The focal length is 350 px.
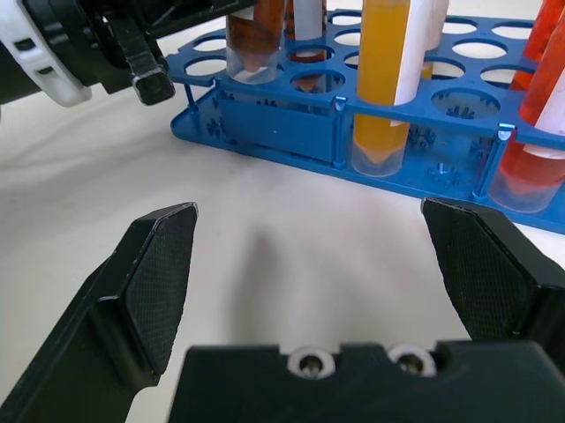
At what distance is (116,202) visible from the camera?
0.619 feet

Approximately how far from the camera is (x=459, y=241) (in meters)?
0.09

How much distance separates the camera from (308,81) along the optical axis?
0.632 ft

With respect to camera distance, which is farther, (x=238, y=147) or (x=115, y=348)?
(x=238, y=147)

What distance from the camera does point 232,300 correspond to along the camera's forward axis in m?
0.14

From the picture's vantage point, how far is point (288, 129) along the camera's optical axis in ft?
0.61

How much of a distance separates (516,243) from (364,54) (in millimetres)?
112

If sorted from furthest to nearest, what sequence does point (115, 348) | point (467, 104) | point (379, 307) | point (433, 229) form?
point (467, 104) > point (379, 307) > point (433, 229) > point (115, 348)

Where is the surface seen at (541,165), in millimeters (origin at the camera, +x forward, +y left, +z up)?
(146, -111, 19)

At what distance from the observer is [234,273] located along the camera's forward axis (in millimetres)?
151

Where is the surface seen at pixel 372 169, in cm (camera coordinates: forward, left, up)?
(18.1, -4.9, 2.2)

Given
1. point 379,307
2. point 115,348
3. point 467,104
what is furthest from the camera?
point 467,104

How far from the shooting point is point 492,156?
0.490 ft

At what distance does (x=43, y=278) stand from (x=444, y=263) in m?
0.16

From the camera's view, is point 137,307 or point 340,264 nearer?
point 137,307

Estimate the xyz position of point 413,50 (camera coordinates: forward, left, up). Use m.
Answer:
(0.144, -0.056, 0.067)

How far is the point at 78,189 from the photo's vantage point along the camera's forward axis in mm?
198

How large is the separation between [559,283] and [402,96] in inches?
4.62

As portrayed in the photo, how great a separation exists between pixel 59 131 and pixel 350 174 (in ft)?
0.67

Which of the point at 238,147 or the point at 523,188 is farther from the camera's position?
the point at 238,147

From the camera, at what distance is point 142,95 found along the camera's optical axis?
0.12 metres
